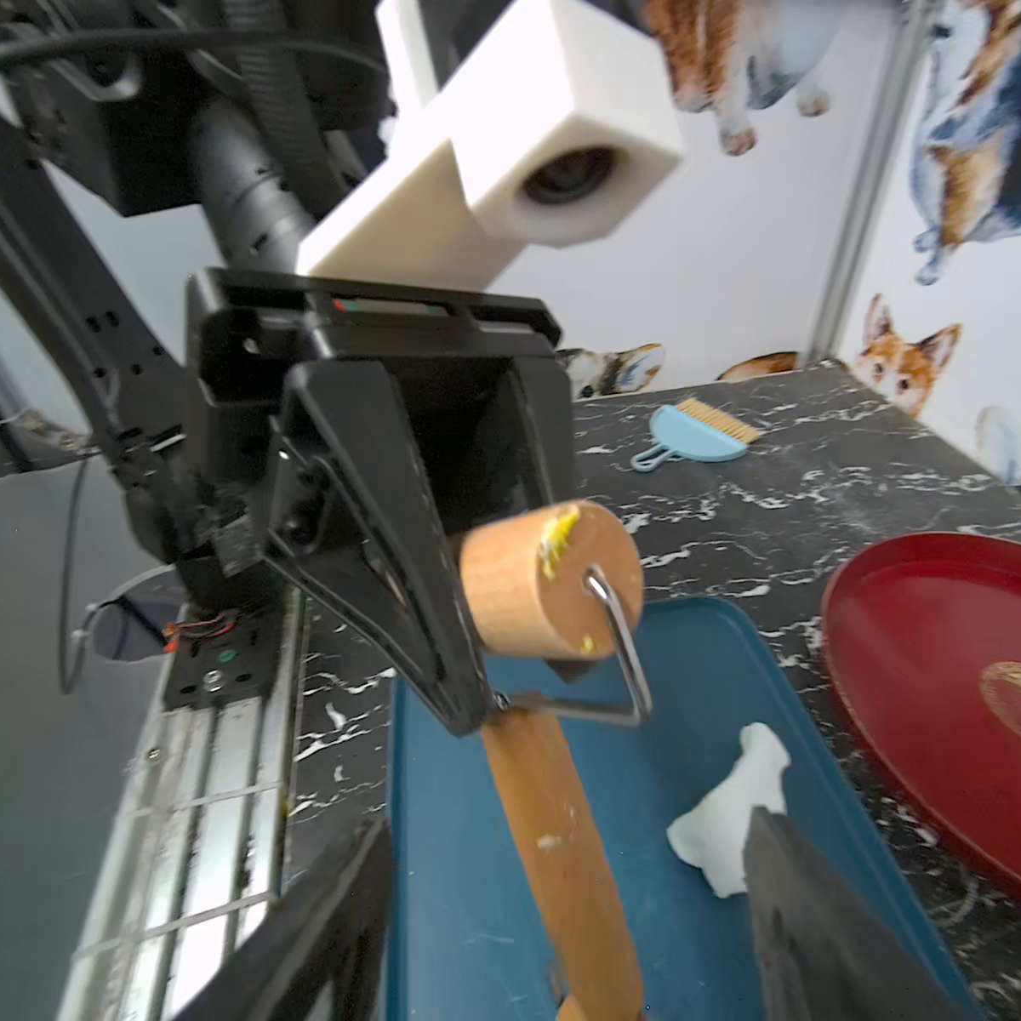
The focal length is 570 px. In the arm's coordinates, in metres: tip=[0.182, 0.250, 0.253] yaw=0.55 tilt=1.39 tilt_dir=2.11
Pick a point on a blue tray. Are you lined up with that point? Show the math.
Blue tray: at (468, 948)
Where the gripper would land if lowered straight down: below the picture
Gap right in the picture ≈ -0.047 m
Gap up in the picture ≈ 0.063 m
Picture right, in the arm's axes = (cos(yaw), sin(yaw)) = (cos(0.55), sin(0.55)) = (0.853, 0.523)
Picture up, in the arm's axes = (-sin(yaw), cos(yaw)) = (-0.523, 0.853)
Move = gap right * picture right + gap up * picture up = -0.047 * (0.853, 0.523) + 0.063 * (-0.523, 0.853) = (-0.073, 0.029) m
New position = tip + move = (0.182, 0.250) + (-0.073, 0.029) = (0.109, 0.279) m
Distance to move = sqrt((-0.073)^2 + 0.029^2) = 0.079 m
Lined up (within 0.02 m)? 0.079 >= 0.02, so no
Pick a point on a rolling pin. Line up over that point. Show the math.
Rolling pin: at (530, 555)
Where the gripper would land if lowered straight down: below the picture
Gap right in the picture ≈ -0.010 m
Gap up in the picture ≈ 0.046 m
Picture right, in the arm's axes = (cos(yaw), sin(yaw)) = (cos(0.55), sin(0.55)) = (0.853, 0.523)
Picture up, in the arm's axes = (-sin(yaw), cos(yaw)) = (-0.523, 0.853)
Move = gap right * picture right + gap up * picture up = -0.010 * (0.853, 0.523) + 0.046 * (-0.523, 0.853) = (-0.033, 0.034) m
New position = tip + move = (0.182, 0.250) + (-0.033, 0.034) = (0.149, 0.284) m
Distance to move = sqrt((-0.033)^2 + 0.034^2) = 0.047 m
Lined up to begin with (within 0.02 m)? 0.047 >= 0.02, so no
